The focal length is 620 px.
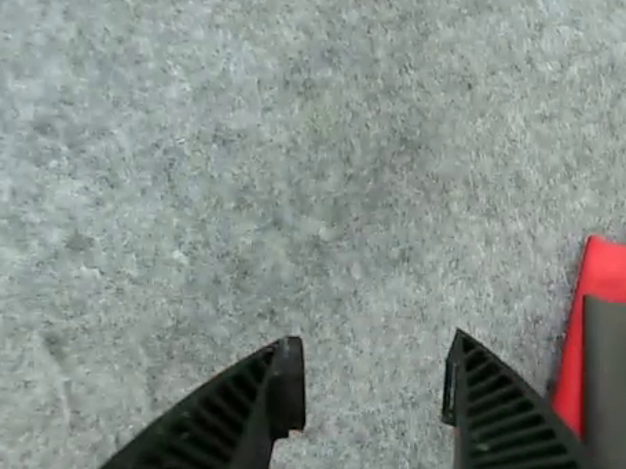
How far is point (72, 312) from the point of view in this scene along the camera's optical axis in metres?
0.217

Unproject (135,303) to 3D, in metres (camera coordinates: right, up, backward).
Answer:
(-0.063, -0.024, -0.222)

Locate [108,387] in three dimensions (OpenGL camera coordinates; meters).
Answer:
(-0.071, -0.053, -0.217)

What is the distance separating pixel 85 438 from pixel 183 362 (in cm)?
4.0

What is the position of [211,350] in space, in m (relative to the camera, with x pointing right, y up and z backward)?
(-0.037, -0.042, -0.226)

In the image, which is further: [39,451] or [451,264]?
[451,264]

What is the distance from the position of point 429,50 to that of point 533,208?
0.257 feet

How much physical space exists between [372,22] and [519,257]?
0.113 m

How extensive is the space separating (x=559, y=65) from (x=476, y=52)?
1.56 inches

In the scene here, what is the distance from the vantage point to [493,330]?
251 mm

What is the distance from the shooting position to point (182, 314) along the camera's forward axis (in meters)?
0.225

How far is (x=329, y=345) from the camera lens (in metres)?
0.236

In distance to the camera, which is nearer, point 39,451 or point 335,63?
point 39,451

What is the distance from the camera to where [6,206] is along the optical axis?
21.7 cm

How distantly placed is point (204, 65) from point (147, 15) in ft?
0.086

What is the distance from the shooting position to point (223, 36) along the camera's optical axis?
0.785 feet

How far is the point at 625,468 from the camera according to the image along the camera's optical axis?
0.758 feet

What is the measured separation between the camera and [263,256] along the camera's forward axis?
0.234m

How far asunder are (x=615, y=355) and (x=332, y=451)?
118 millimetres

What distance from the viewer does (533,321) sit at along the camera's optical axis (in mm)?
256

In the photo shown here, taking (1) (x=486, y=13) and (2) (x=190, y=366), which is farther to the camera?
(1) (x=486, y=13)
